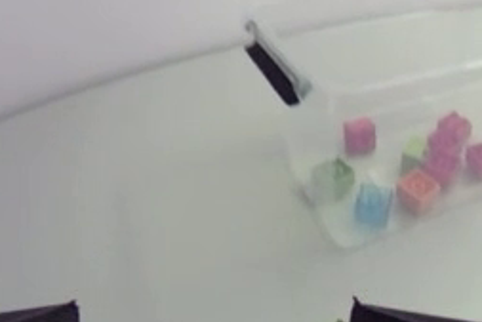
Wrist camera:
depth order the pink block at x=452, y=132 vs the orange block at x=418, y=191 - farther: the orange block
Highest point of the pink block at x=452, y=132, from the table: 12.5 centimeters
